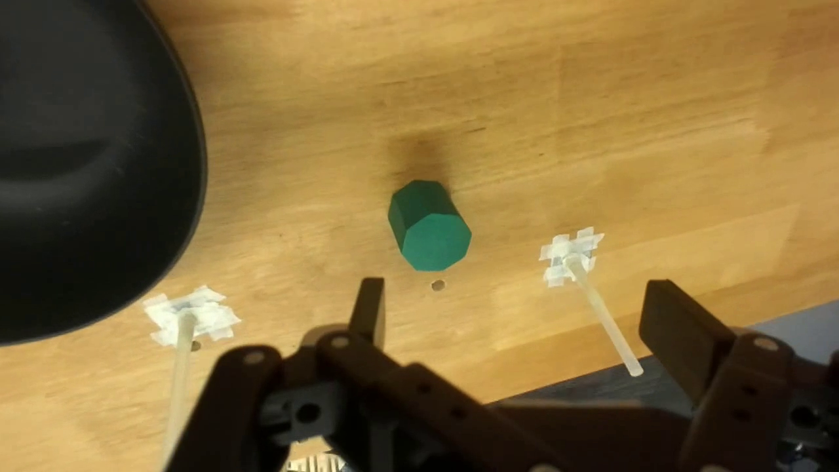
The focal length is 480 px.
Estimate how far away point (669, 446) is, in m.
0.085
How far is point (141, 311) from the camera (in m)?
0.276
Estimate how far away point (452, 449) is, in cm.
7.7
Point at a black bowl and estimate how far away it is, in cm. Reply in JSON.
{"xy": [103, 155], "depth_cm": 21.8}
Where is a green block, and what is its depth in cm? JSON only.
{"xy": [432, 233], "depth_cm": 25.3}
